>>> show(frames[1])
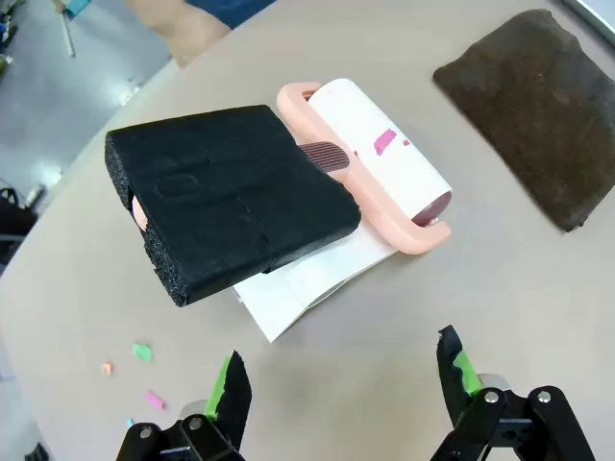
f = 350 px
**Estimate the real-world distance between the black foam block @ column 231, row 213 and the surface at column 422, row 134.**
18.3 cm.

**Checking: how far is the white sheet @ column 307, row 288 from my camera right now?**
16.2 cm.

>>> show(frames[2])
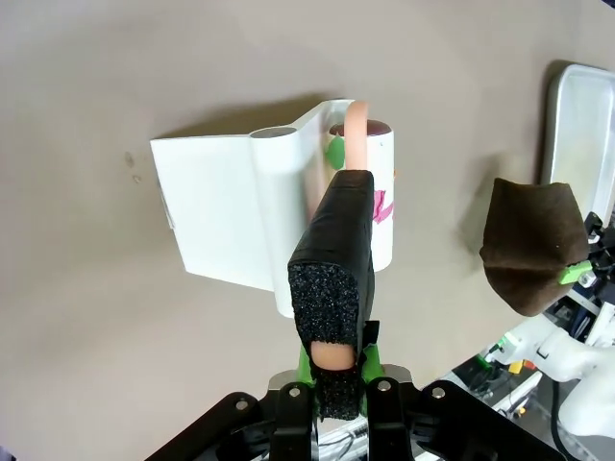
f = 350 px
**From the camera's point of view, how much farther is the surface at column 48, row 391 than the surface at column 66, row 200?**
5.0 cm.

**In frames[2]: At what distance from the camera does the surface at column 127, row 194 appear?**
21.5 cm.

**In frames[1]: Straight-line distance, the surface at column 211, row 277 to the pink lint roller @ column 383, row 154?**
12.6 cm.

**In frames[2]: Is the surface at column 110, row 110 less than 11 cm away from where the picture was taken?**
Nope.

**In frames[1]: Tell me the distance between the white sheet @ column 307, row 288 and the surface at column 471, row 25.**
28.6 cm.

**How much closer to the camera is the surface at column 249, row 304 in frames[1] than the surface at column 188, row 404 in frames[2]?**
7.9 cm.

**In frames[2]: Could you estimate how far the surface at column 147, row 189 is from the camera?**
22.0 cm.

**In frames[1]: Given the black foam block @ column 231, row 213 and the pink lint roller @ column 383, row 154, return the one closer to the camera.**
The black foam block.

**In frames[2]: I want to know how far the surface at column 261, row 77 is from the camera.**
21.8 cm.

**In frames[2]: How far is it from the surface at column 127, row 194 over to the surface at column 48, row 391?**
22.5 cm.

